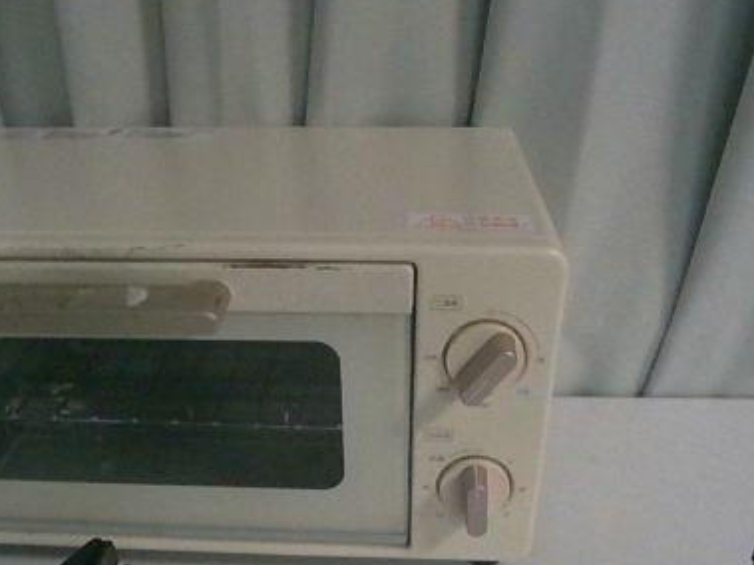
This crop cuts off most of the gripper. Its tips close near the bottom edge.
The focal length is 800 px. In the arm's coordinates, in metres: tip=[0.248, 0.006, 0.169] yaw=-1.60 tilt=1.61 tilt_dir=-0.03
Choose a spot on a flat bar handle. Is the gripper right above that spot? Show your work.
Flat bar handle: pixel (68, 301)
Where the gripper would land: below the image
Error right in the image ≈ -0.124 m
Error up in the image ≈ 0.225 m
Image right, in the arm's axes = (cos(yaw), sin(yaw)) = (cos(-1.60), sin(-1.60)) = (-0.029, -1.000)
Image up, in the arm's axes = (-sin(yaw), cos(yaw)) = (1.000, -0.029)
Move = error right * image right + error up * image up = -0.124 * (-0.029, -1.000) + 0.225 * (1.000, -0.029) = (0.229, 0.117) m
New position = tip + move = (0.248, 0.006) + (0.229, 0.117) = (0.477, 0.123) m
Length of the move = sqrt(0.229^2 + 0.117^2) = 0.257 m
Lined up (within 0.02 m)? 0.257 >= 0.02, so no
